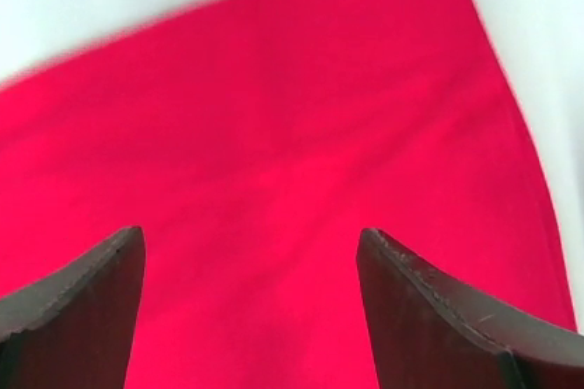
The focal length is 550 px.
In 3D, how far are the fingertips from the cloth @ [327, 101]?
20.2 cm.
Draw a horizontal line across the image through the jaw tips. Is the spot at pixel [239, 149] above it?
Yes.
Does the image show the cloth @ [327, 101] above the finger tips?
Yes.
